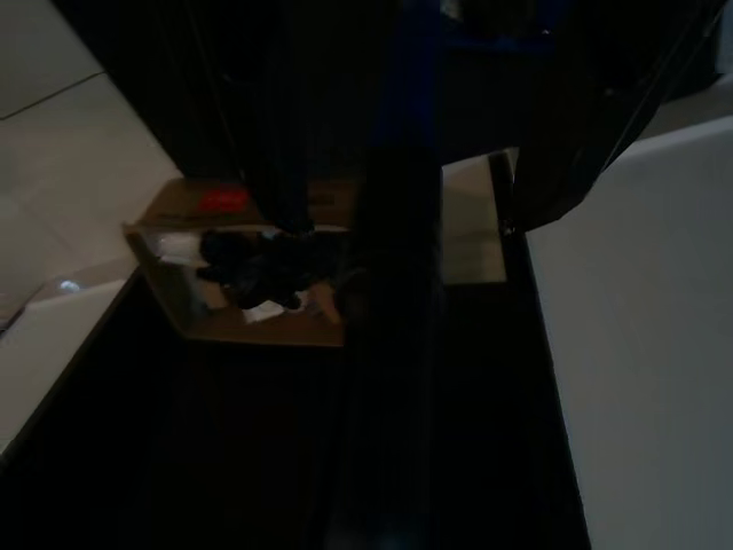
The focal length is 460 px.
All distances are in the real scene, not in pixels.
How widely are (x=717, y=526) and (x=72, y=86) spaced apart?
39.21 inches

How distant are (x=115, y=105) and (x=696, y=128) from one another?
91.4 cm

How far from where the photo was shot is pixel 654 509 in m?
0.335

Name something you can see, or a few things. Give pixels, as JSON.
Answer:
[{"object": "blue handle", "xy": [402, 343]}]

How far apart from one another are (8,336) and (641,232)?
3.729 feet

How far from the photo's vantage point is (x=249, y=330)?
87.6 centimetres

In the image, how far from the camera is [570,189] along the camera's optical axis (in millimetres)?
86

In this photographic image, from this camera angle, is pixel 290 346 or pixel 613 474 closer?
pixel 613 474

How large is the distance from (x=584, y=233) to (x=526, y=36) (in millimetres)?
297

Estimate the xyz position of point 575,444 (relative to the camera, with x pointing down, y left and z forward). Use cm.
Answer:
(14.1, -18.3, 39.0)

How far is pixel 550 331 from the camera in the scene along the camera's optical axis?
0.481 meters

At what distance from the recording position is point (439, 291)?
8.3 centimetres

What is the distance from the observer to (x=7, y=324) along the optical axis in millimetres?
947

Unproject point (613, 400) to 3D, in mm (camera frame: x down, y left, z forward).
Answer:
(107, -224, 404)

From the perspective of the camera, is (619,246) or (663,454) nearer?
(663,454)

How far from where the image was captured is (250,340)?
2.823 feet

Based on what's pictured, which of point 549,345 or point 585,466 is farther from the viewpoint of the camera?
point 549,345

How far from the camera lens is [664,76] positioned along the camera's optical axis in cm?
6.6
